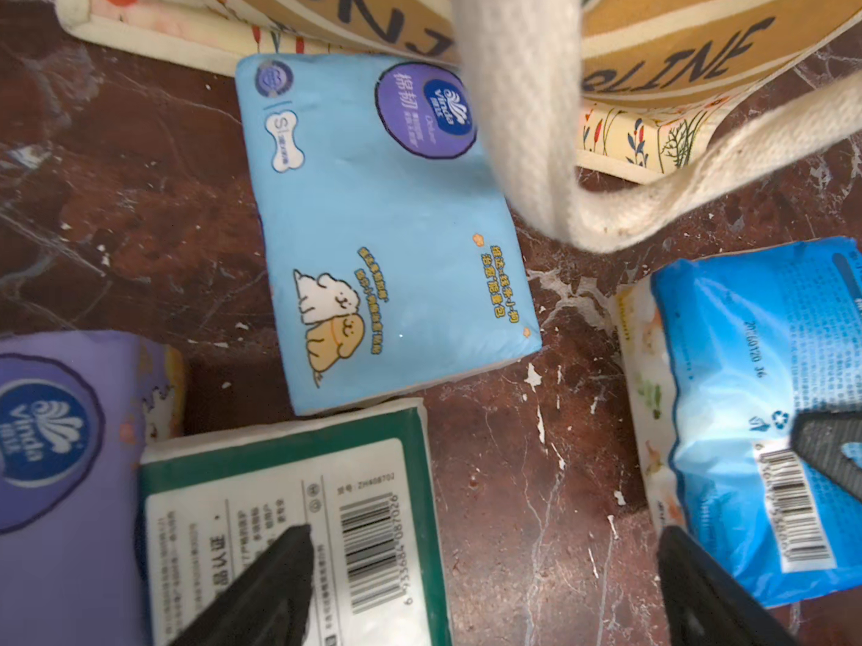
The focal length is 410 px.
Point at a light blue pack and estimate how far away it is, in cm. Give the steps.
Location: (388, 227)
Opposite edges: (349, 55), (420, 388)
Size in the image = sqrt((420 - 349)^2 + (388 - 55)^2) = 340 px
True size: about 12.9 cm
Depth = focal length * true size / size in the image = 410 * 12.9 / 340 = 15.6 cm
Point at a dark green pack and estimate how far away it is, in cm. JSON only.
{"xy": [365, 484], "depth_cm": 14.1}
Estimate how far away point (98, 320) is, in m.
0.17
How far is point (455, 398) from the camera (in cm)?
21.6
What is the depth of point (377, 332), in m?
0.15
